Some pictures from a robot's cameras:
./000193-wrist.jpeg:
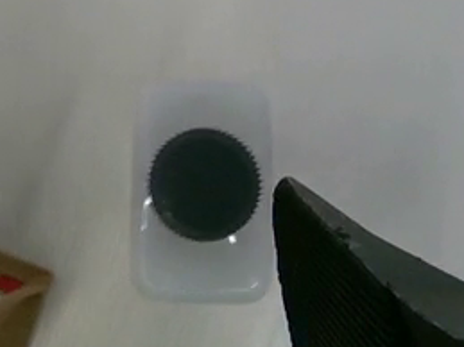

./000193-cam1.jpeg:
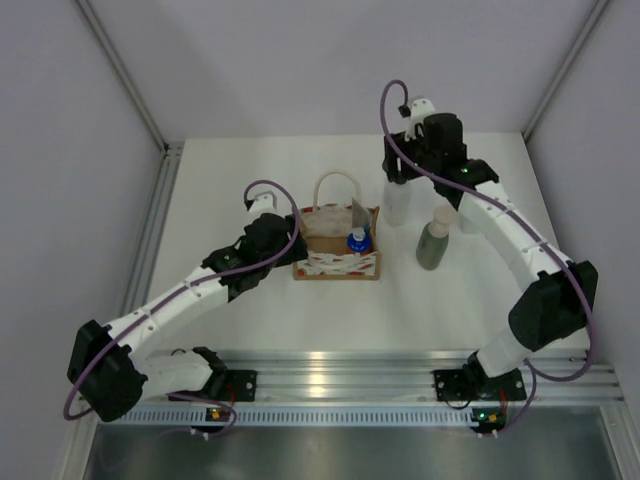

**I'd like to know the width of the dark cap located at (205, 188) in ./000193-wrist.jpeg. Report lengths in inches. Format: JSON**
{"estimate_in": 1.3}

